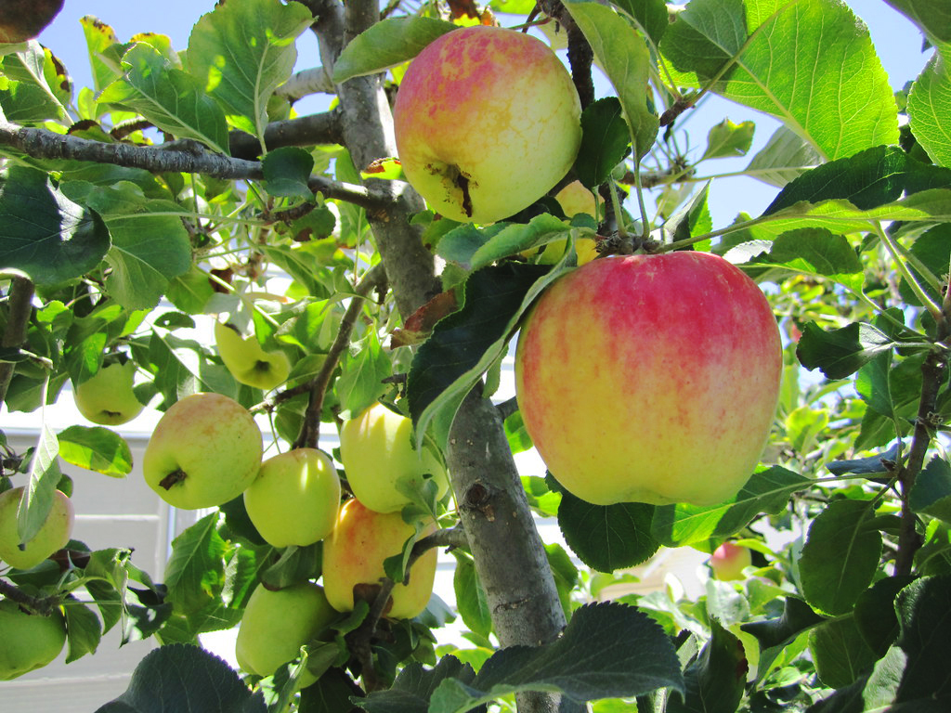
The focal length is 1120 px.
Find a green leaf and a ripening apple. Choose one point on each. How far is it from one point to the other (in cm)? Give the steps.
Green leaf: pixel (470, 343), depth ~ 32.8 cm
Ripening apple: pixel (650, 379), depth ~ 33.3 cm
Difference across the image ~ 5.5 cm
Depth difference = 33.3 - 32.8 = 0.5 cm
Distance = sqrt(difference across the image**2 + depth difference**2) = sqrt(5.5**2 + 0.5**2) = 5.5 cm
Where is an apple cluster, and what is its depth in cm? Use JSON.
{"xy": [303, 511], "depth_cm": 56.7}
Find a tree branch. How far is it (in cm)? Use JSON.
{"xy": [333, 359], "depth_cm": 59.6}
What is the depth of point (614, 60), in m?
0.35
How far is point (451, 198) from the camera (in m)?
0.39
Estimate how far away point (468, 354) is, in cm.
32.7
